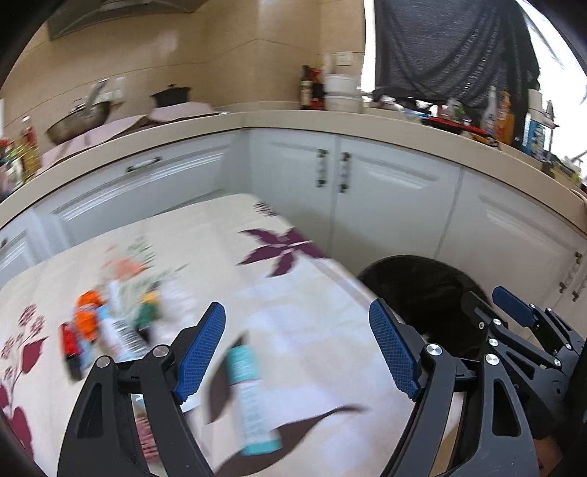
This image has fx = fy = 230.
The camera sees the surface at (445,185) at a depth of 43 centimetres.
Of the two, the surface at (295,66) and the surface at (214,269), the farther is the surface at (295,66).
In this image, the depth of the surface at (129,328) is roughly 16 centimetres.
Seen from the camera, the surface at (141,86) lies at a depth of 71 centimetres.
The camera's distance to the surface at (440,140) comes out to 37 centimetres.
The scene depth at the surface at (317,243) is 80 centimetres.
